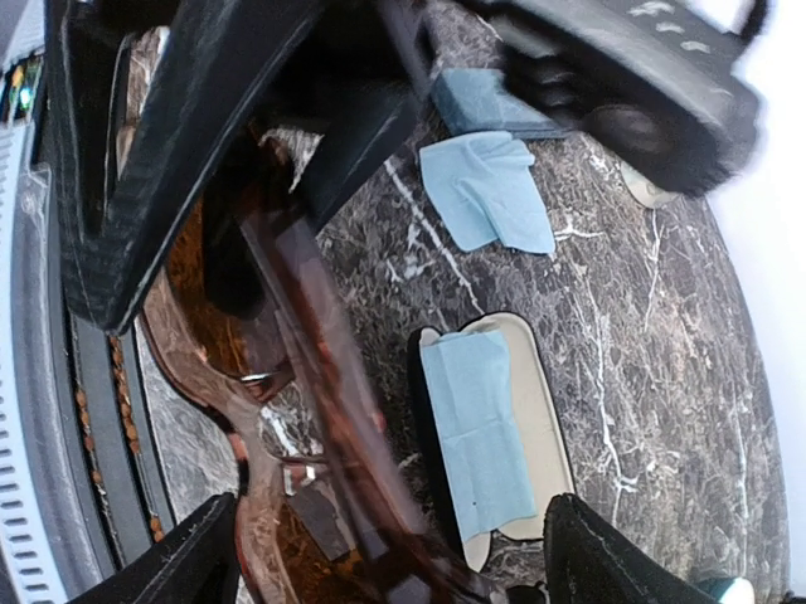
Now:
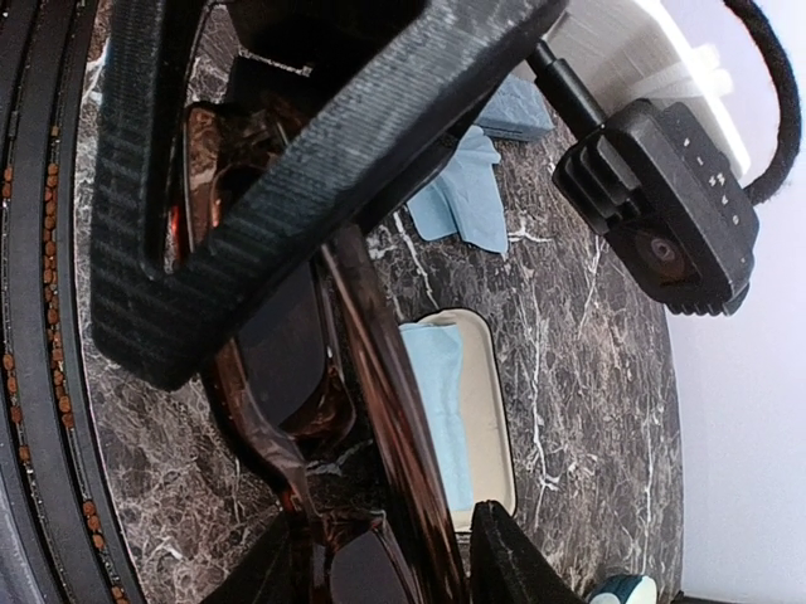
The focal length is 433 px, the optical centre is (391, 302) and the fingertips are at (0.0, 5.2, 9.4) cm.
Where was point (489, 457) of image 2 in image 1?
[547, 460]
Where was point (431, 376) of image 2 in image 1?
[479, 384]
